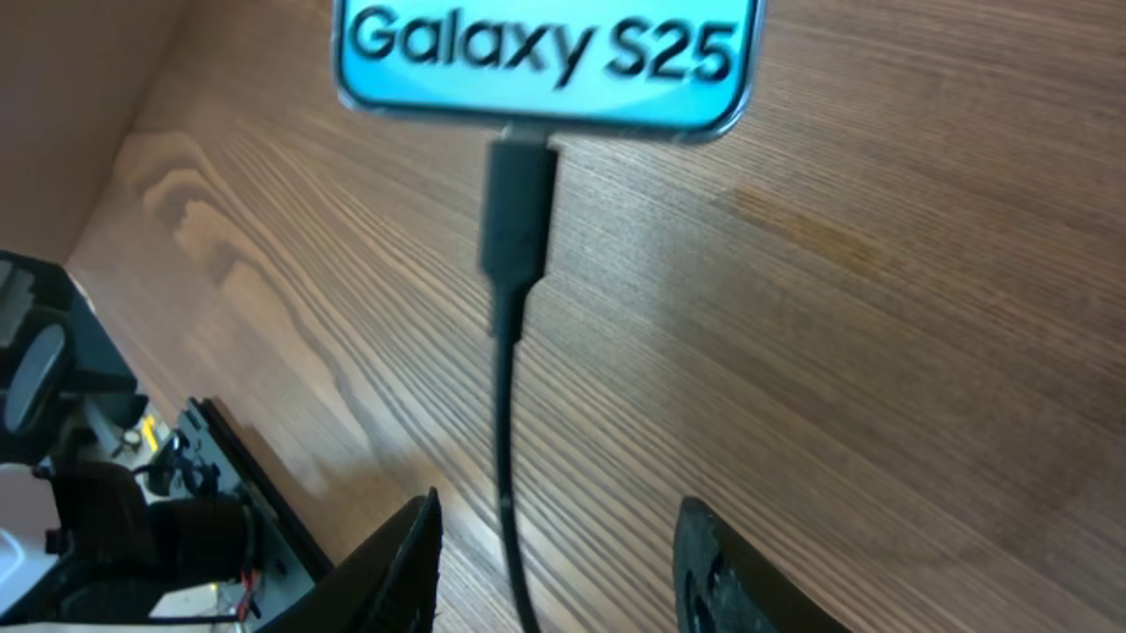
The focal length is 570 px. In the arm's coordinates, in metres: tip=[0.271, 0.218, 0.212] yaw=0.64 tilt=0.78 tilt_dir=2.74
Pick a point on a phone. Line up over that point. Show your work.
Phone: at (611, 67)
Spot straight below the gripper: (755, 472)
Gap right in the image ≈ 0.018 m, after correcting for the viewing angle (in raw pixels, the point is left of the landing spot)
Gap up in the image ≈ 0.070 m
Image right, in the arm's axes = (cos(yaw), sin(yaw)) = (cos(0.64), sin(0.64)) = (0.802, 0.597)
Image up, in the arm's axes = (-sin(yaw), cos(yaw)) = (-0.597, 0.802)
Move = gap right * image right + gap up * image up = 0.018 * (0.802, 0.597) + 0.070 * (-0.597, 0.802) = (-0.027, 0.067) m
Target = tip + move = (0.271, 0.218) + (-0.027, 0.067) = (0.244, 0.285) m
Length of the move = sqrt((-0.027)^2 + 0.067^2) = 0.072 m
Lined up already (within 0.02 m)? 0.072 >= 0.02, so no
